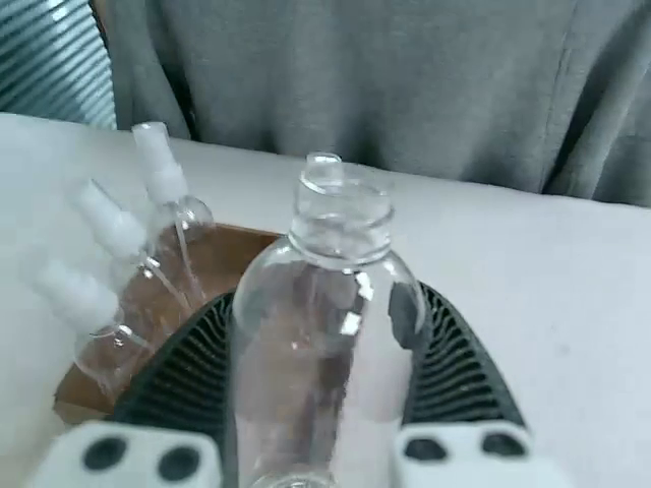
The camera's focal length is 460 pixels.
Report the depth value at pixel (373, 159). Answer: 48.2 cm
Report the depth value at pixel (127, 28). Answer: 44.9 cm
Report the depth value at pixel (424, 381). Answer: 9.6 cm
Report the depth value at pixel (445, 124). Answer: 43.2 cm
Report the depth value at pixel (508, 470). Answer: 7.2 cm
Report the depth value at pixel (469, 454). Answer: 7.4 cm
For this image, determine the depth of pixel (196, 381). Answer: 9.5 cm
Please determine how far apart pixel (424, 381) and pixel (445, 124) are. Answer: 37.3 cm
